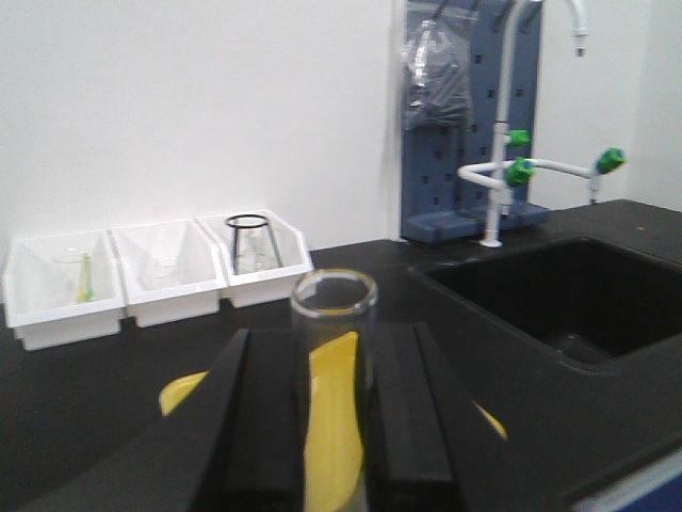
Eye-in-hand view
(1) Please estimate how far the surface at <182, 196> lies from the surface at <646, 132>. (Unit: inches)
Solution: Approx. 53.5 inches
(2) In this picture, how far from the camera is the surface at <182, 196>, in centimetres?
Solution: Approx. 104.6 centimetres
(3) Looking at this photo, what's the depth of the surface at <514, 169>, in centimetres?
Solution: Approx. 96.8 centimetres
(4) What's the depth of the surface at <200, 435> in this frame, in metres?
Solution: Approx. 0.079 metres
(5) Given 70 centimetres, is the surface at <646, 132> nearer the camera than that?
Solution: Nope
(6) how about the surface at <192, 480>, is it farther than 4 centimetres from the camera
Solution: Yep
